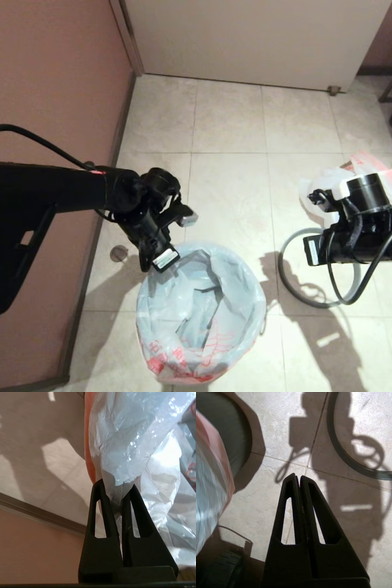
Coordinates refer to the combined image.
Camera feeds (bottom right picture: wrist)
Question: Next, the distance between the small round black plastic bin at pixel (236, 435) and the spot at pixel (331, 430). Use cm.
Answer: Measured point to point, the small round black plastic bin at pixel (236, 435) and the spot at pixel (331, 430) are 18.7 centimeters apart.

Question: Next, the distance between the spot at pixel (260, 555) and the spot at pixel (278, 400). Use cm.
Answer: Measured point to point, the spot at pixel (260, 555) and the spot at pixel (278, 400) are 41.5 centimeters apart.

Question: Next, the distance between the spot at pixel (300, 408) and the spot at pixel (366, 467). Use cm.
Answer: Measured point to point, the spot at pixel (300, 408) and the spot at pixel (366, 467) are 17.9 centimeters apart.

Question: Next, the distance between the spot at pixel (270, 458) and the spot at pixel (228, 398). Use cm.
Answer: Measured point to point, the spot at pixel (270, 458) and the spot at pixel (228, 398) are 15.0 centimeters apart.

Question: So how far away from us is the spot at pixel (366, 467) in this picture (cm)?
Answer: From the look of it, the spot at pixel (366, 467) is 42.5 centimeters from the camera.

